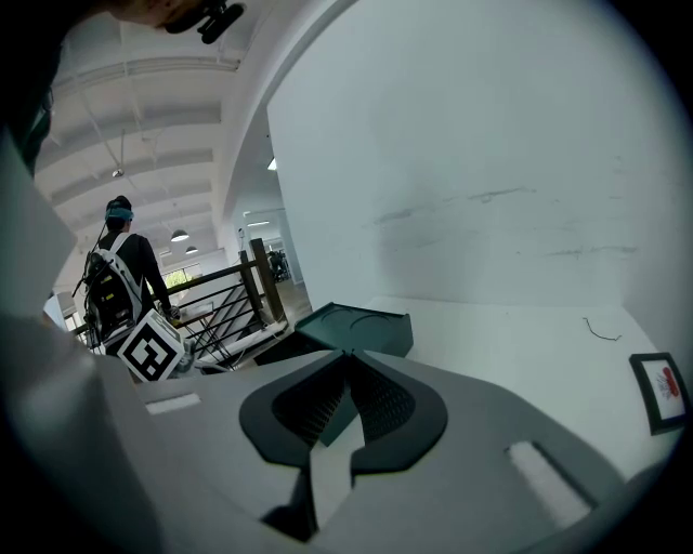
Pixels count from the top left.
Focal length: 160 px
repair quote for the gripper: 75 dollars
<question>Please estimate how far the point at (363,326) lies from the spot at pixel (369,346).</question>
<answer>6.9 cm</answer>
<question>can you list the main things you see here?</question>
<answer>there's a black and grey gripper, a dark green tray-like object, a white wall and surface, a small framed picture, a black and white square marker, a railing, and someone wearing a backpack.</answer>
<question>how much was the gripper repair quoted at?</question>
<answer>the repair was quoted at 75 dollars.</answer>
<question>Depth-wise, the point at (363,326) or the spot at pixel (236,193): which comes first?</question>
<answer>The point at (363,326)</answer>
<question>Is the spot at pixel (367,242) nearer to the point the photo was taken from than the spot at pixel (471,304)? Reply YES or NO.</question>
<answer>NO</answer>
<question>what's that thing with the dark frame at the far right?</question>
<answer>a small framed picture with a red design</answer>
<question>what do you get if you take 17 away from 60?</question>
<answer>43</answer>
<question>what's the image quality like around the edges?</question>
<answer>the edges go dark and look warped, like a fisheye lens.</answer>
